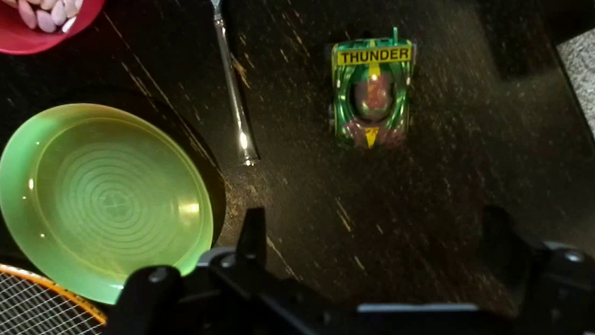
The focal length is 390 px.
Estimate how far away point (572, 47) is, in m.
0.639
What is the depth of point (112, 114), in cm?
32.0
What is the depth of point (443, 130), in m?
0.303
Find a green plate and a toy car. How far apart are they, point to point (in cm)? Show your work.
Green plate: pixel (104, 201), depth ≈ 35.8 cm
Toy car: pixel (372, 62), depth ≈ 25.3 cm
Offset across the image ≈ 24.4 cm
Depth offset = 35.8 - 25.3 = 10.5 cm
Distance = √(offset across the image² + depth offset²) = √(24.4² + 10.5²) = 26.6 cm
